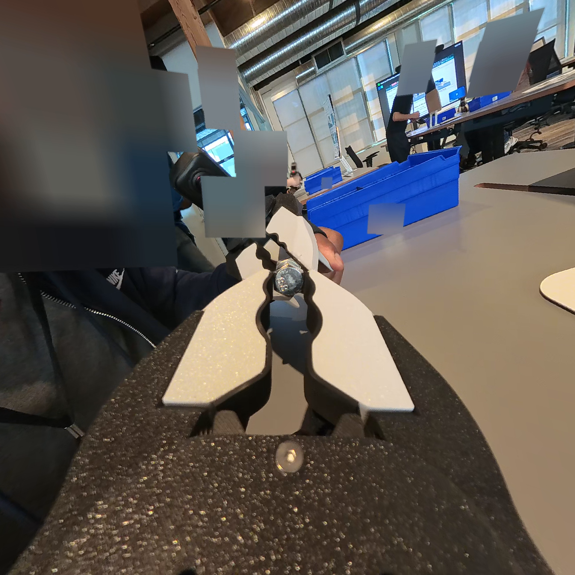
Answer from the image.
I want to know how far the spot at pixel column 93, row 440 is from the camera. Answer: roughly 2.1 inches
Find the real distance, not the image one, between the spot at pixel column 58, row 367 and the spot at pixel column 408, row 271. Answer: roughly 15.6 inches
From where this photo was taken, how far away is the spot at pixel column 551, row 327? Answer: roughly 7.2 inches
